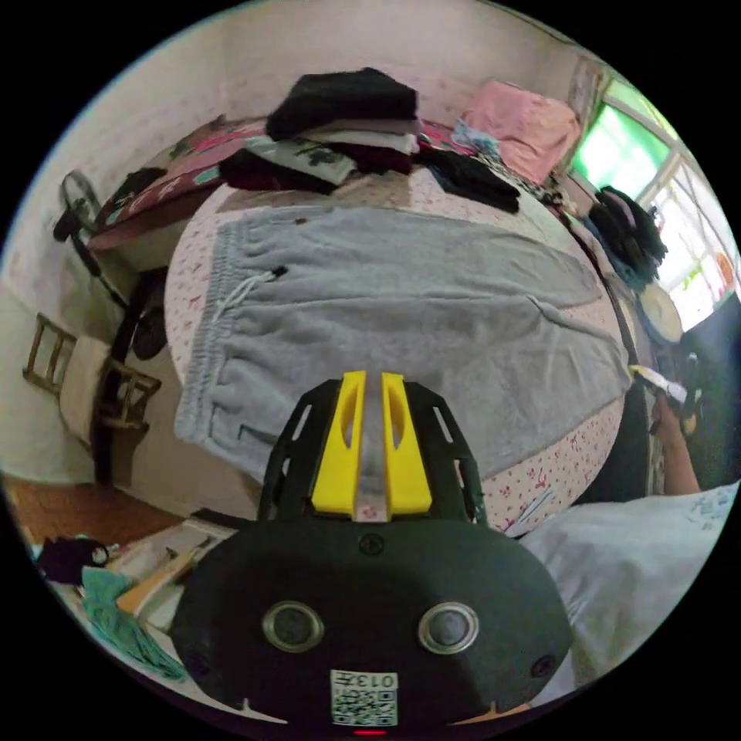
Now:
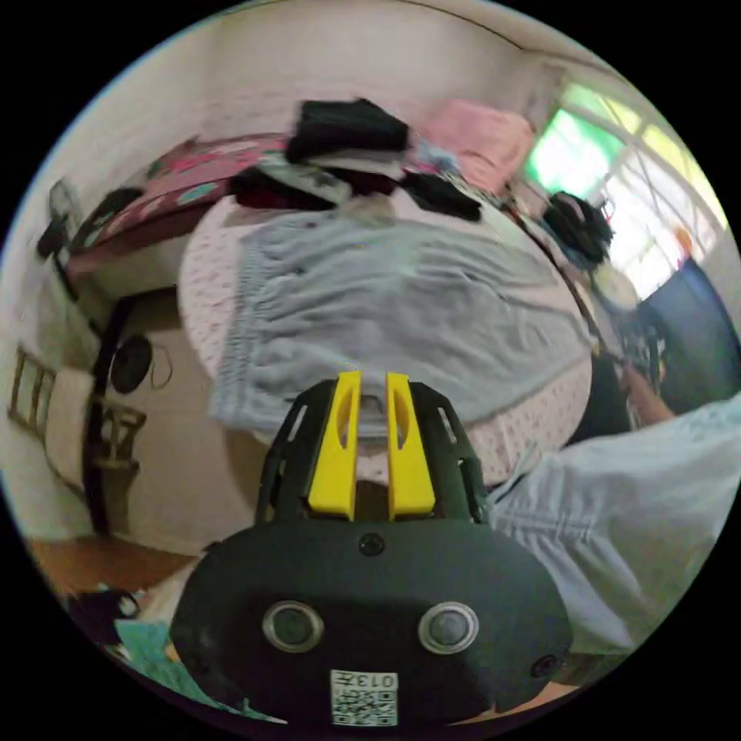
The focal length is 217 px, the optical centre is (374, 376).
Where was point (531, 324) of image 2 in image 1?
[558, 344]
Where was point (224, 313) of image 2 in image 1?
[198, 310]
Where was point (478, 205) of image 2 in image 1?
[517, 194]
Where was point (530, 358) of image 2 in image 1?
[547, 389]
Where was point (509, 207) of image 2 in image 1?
[552, 200]
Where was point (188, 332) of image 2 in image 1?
[166, 326]
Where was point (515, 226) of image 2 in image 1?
[558, 222]
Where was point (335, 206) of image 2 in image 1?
[333, 186]
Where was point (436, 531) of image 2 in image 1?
on the gripper
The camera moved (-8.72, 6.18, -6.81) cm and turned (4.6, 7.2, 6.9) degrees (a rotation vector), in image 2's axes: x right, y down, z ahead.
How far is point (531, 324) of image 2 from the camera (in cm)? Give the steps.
Match in image 1: (558, 344)
Lens distortion: too large to triangulate
Depth: about 51.1 cm
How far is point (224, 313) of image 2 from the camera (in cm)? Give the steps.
Match in image 1: (198, 310)
Lens distortion: too large to triangulate
Depth: about 33.3 cm
